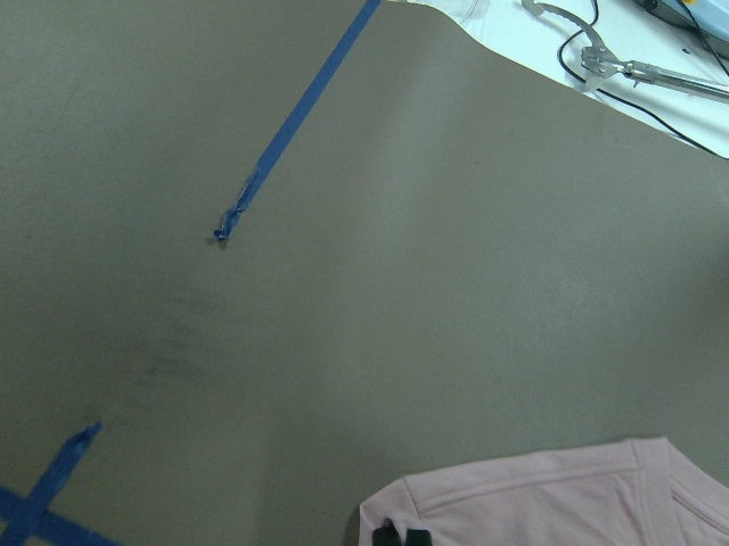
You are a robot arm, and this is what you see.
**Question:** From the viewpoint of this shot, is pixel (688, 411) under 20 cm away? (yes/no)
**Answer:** No

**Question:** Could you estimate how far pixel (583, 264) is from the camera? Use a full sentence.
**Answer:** In camera coordinates, pixel (583, 264) has a depth of 34.2 cm.

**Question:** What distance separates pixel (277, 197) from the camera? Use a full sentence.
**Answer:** Measured from the camera, pixel (277, 197) is 31.3 cm away.

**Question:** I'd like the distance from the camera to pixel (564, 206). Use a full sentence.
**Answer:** Pixel (564, 206) lies at roughly 36.1 cm from the camera.

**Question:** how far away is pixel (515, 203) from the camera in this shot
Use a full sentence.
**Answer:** Relative to the camera, pixel (515, 203) sits at a depth of 35.2 cm.

